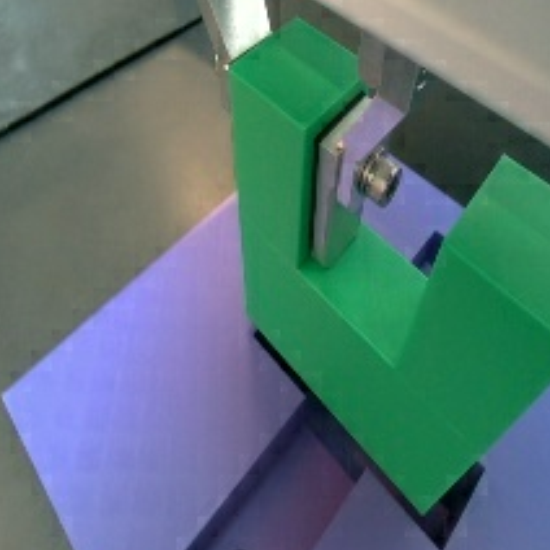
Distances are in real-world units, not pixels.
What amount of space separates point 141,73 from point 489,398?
1.295 ft

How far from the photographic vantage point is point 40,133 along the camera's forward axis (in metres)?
0.359

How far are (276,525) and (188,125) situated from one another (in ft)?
0.899

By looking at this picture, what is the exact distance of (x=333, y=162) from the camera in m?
0.112

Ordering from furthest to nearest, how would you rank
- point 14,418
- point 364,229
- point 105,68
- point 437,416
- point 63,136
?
point 105,68 → point 63,136 → point 14,418 → point 364,229 → point 437,416

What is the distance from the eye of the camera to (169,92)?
0.388 meters

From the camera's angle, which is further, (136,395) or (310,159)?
(136,395)

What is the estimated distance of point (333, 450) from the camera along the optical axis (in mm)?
191

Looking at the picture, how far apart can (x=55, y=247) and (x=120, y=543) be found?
19.9 centimetres

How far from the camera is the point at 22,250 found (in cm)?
29.4

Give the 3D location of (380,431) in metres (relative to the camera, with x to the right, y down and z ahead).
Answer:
(0.041, 0.045, 0.155)

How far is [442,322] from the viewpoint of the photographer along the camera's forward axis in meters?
0.104

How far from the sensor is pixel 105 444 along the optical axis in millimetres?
169

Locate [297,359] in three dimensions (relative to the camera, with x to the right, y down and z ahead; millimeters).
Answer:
(10, 28, 179)

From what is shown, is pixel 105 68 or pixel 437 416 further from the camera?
pixel 105 68

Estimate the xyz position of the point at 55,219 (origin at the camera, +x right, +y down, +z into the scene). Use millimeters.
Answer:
(-168, -32, 309)

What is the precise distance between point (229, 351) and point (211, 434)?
31 mm

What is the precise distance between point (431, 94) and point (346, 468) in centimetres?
23.8

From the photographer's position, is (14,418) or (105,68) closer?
(14,418)

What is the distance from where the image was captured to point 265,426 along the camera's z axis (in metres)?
0.174

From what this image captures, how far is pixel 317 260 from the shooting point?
0.477 ft

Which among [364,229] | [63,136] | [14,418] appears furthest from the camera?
[63,136]

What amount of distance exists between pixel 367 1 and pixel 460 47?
0.061ft
